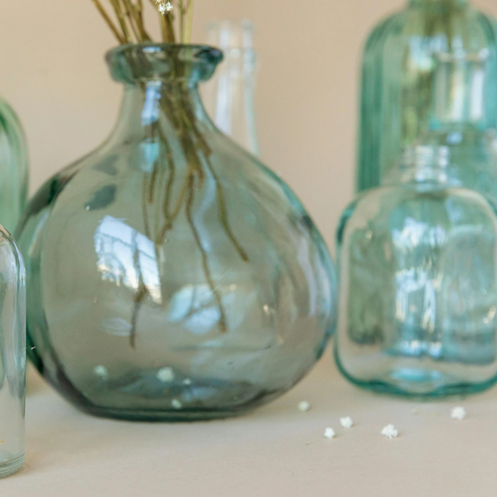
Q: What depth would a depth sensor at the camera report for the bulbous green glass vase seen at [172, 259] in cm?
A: 58.4cm.
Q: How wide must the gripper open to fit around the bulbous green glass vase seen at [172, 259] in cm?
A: 16.7cm.
